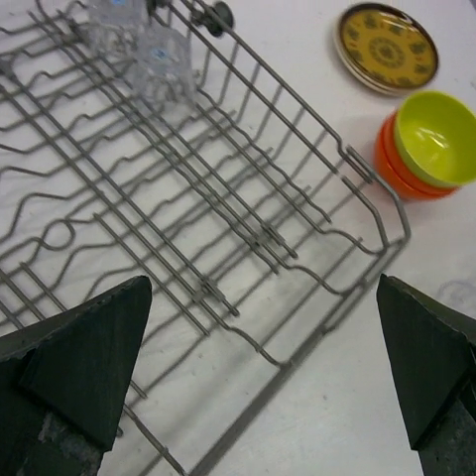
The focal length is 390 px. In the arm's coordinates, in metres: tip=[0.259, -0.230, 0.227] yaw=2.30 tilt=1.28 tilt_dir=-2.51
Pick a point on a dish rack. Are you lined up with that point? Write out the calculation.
Dish rack: pixel (237, 200)
Where the gripper would land if lowered straight down: (195, 364)
Offset right in the image ≈ 0.027 m
Offset up in the image ≈ 0.159 m
Image right, in the arm's axes = (cos(yaw), sin(yaw)) = (cos(2.30), sin(2.30)) = (-0.666, 0.746)
Image up, in the arm's axes = (-sin(yaw), cos(yaw)) = (-0.746, -0.666)
Move = offset right * image right + offset up * image up = 0.027 * (-0.666, 0.746) + 0.159 * (-0.746, -0.666) = (-0.137, -0.086) m
Goal = tip + move = (0.259, -0.230) + (-0.137, -0.086) = (0.122, -0.316) m
Length of the move = sqrt((-0.137)^2 + (-0.086)^2) = 0.162 m
Lined up (within 0.02 m)? 0.162 >= 0.02, so no
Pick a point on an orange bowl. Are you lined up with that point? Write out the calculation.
Orange bowl: pixel (400, 168)
Where the gripper would land if lowered straight down: (195, 364)
Offset right in the image ≈ 0.185 m
Offset up in the image ≈ 0.195 m
Image right, in the arm's axes = (cos(yaw), sin(yaw)) = (cos(2.30), sin(2.30)) = (-0.666, 0.746)
Image up, in the arm's axes = (-sin(yaw), cos(yaw)) = (-0.746, -0.666)
Move = offset right * image right + offset up * image up = 0.185 * (-0.666, 0.746) + 0.195 * (-0.746, -0.666) = (-0.269, 0.008) m
Goal = tip + move = (0.259, -0.230) + (-0.269, 0.008) = (-0.010, -0.222) m
Length of the move = sqrt((-0.269)^2 + 0.008^2) = 0.269 m
Lined up (within 0.02 m)? 0.269 >= 0.02, so no
